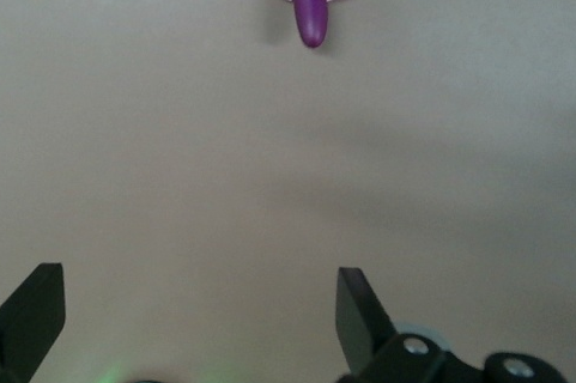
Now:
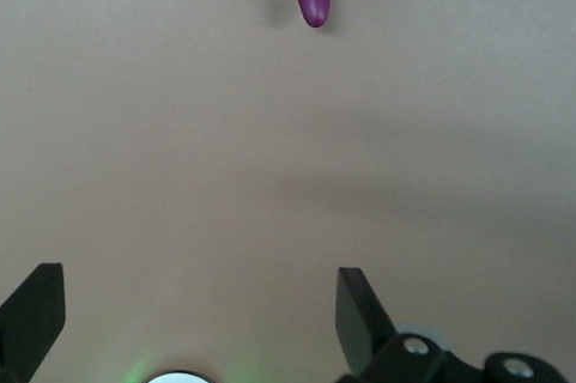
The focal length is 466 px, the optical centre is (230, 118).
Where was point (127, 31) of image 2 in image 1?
[122, 37]
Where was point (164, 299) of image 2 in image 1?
[141, 309]
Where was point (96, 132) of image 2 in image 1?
[84, 136]
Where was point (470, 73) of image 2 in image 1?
[463, 104]
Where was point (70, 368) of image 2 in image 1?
[40, 371]
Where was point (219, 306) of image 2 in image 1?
[196, 320]
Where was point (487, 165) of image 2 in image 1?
[475, 197]
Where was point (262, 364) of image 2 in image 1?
[235, 381]
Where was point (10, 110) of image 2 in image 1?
out of view
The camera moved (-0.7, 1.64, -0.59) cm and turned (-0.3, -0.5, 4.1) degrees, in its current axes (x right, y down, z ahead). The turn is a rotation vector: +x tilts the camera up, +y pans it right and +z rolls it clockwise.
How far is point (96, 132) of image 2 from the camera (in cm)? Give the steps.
Match in image 1: (84, 136)
Lens distortion: small
Corrected for the turn = (84, 136) rotated by (0.3, 0.5, -4.1) degrees = (90, 144)
Disparity in y = 144 - 132 = 12 px
Pixels from centre = 144 - 118 = 26 px
Depth = (focal length * move down - pixels from centre * move ahead) / disparity = (466 * 1.64 - 26 * (-0.59)) / 12 = (764.24 - (-15.34)) / 12 = 779.58 / 12 = 65.0 cm
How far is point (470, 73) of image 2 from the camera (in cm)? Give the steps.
Match in image 1: (463, 104)
Lens distortion: small
Corrected for the turn = (463, 104) rotated by (0.3, 0.5, -4.1) degrees = (466, 85)
Disparity in y = 85 - 73 = 12 px
Pixels from centre = 85 - 118 = -33 px
Depth = (focal length * move down - pixels from centre * move ahead) / disparity = (466 * 1.64 - (-33) * (-0.59)) / 12 = (764.24 - 19.47) / 12 = 744.77 / 12 = 62.1 cm
